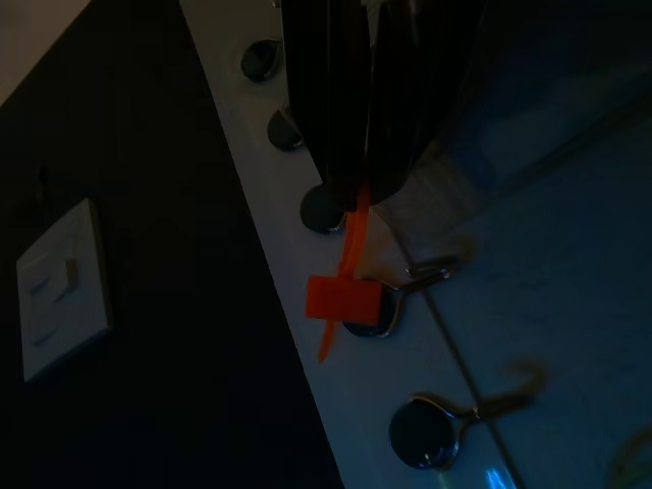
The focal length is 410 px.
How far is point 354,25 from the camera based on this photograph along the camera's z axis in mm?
67

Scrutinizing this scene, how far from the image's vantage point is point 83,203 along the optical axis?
29.6cm

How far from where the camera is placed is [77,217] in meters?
0.29

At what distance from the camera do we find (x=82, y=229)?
287mm

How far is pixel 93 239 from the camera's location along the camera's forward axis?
0.28 m
